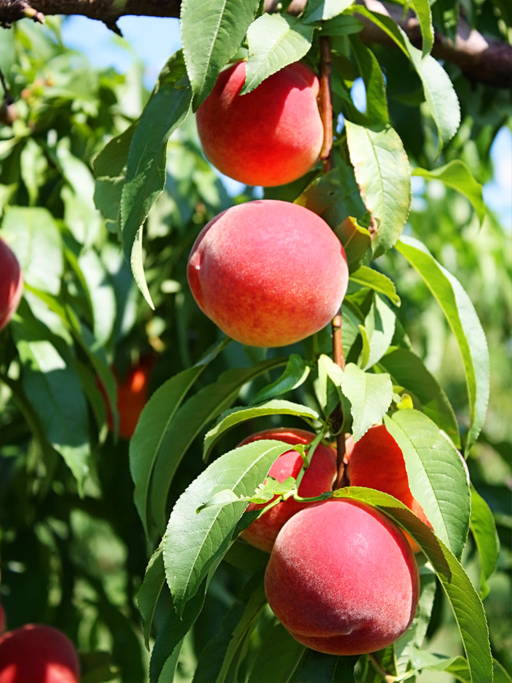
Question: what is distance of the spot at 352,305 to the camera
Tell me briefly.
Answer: Around 22.2 inches.

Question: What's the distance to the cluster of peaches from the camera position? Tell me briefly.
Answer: It's 18.8 inches away.

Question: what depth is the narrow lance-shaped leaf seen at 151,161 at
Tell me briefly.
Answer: About 19.1 inches.

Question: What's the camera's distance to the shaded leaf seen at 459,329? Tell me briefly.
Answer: It's 21.6 inches away.

